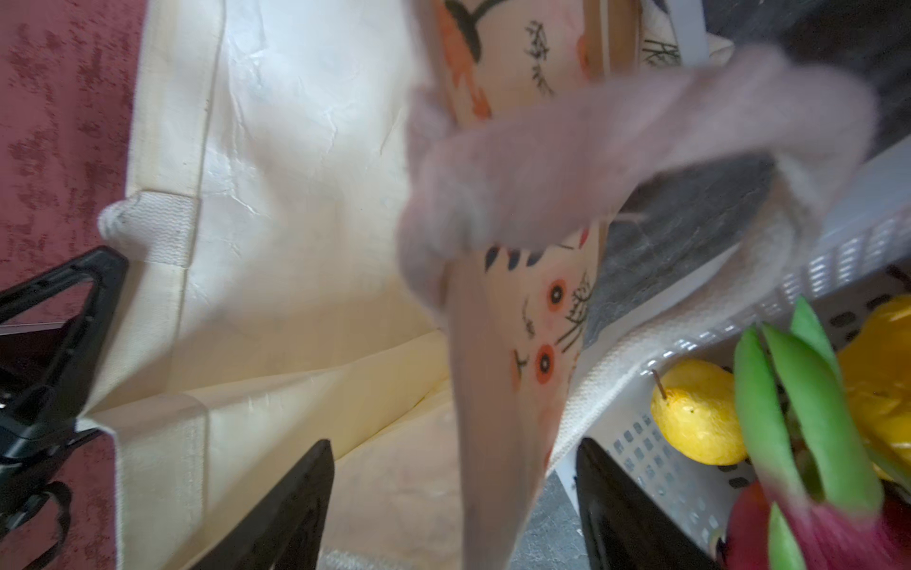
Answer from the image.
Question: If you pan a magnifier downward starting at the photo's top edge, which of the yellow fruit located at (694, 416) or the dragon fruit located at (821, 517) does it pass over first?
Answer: the yellow fruit

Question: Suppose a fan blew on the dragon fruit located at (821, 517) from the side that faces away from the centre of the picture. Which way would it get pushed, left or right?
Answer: left

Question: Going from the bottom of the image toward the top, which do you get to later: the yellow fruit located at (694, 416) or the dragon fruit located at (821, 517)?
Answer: the yellow fruit

